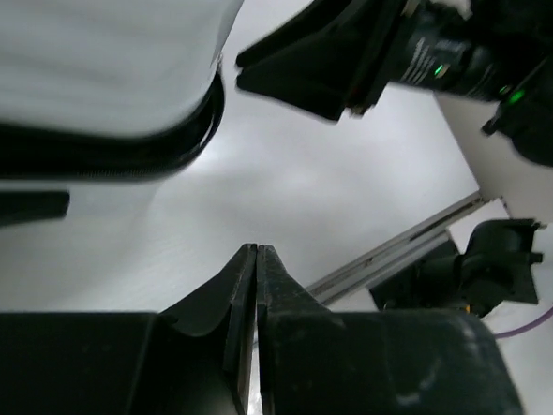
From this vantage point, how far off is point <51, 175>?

The distance from the camera to point <51, 175> is 8.0 in.

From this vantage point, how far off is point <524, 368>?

The distance from the camera to point <524, 368> is 21.2 in.

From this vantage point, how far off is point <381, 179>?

The distance from the camera to point <381, 179> is 19.9 in.

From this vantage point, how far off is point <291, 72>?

The distance from the camera to point <291, 72> is 10.1 in.

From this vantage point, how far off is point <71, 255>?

The distance from the camera to point <71, 255> is 11.2 in.

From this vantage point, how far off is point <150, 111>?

The distance from the camera to point <150, 111> is 7.7 in.

